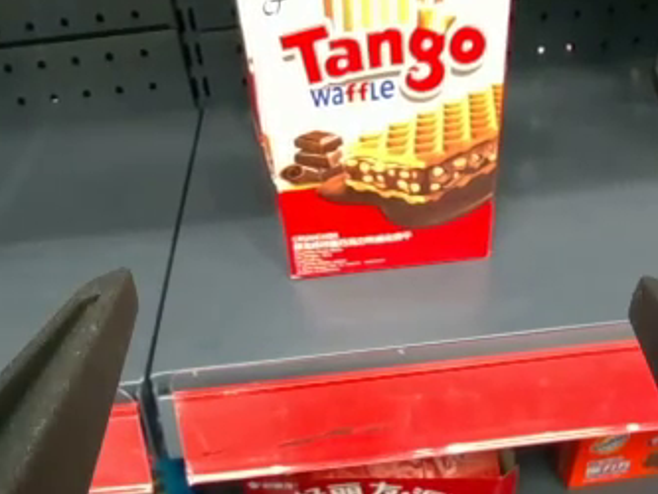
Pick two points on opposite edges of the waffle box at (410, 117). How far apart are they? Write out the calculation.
True size ≈ 10.6 cm
Edge pixels: (255, 117), (500, 117)
Size in pixels = 500 - 255 = 245 px
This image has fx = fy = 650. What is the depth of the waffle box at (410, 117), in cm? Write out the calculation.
Depth = focal length × true size / size in pixels = 650 × 10.6 / 245 = 28.1 cm
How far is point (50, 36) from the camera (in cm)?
45.2
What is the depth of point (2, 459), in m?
0.08
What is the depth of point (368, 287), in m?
0.30
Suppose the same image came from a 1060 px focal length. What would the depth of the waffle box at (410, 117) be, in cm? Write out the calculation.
Depth = focal length × true size / size in pixels = 1060 × 10.6 / 245 = 45.9 cm
